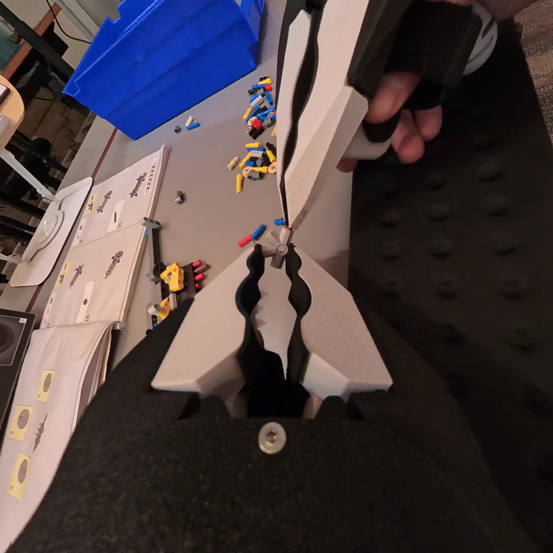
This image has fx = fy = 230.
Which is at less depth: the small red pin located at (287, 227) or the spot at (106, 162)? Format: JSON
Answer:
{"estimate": "small red pin located at (287, 227)"}
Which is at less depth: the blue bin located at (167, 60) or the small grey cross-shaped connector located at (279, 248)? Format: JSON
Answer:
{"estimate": "small grey cross-shaped connector"}
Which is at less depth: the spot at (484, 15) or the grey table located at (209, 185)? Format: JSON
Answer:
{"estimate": "spot at (484, 15)"}
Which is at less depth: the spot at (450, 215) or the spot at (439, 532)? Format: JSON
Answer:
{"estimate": "spot at (439, 532)"}
